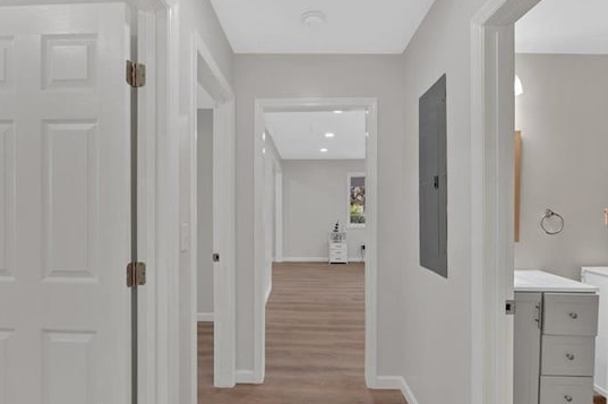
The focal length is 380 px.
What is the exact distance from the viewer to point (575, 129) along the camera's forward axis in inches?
113

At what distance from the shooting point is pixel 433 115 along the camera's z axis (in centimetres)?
226

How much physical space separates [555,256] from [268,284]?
4163 mm

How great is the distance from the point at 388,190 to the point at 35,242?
223cm

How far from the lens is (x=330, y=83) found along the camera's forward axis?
2.93m

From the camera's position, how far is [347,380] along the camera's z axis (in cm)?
294

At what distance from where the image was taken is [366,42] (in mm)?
2731

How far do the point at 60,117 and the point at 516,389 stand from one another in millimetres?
2723

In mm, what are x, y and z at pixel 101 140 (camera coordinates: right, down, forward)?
(-768, -231, 1430)

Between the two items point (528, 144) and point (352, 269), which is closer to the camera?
point (528, 144)

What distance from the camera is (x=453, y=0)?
6.43ft

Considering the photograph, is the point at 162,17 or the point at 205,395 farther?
the point at 205,395

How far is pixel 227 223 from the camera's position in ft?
9.24

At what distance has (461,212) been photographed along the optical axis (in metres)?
1.86

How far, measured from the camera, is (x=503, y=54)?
1626 millimetres

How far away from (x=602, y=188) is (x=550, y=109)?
2.26 feet

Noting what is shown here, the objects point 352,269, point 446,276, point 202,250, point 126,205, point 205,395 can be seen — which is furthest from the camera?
point 352,269

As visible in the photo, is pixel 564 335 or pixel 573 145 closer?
pixel 564 335

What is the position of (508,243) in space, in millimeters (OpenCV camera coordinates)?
(848, 175, 1614)

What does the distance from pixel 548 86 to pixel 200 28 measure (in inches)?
97.8

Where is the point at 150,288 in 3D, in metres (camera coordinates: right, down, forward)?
(-0.60, 0.34, 1.47)

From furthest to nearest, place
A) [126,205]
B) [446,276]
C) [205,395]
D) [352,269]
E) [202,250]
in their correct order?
[352,269] > [202,250] > [205,395] > [446,276] > [126,205]

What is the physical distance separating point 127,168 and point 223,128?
1458mm
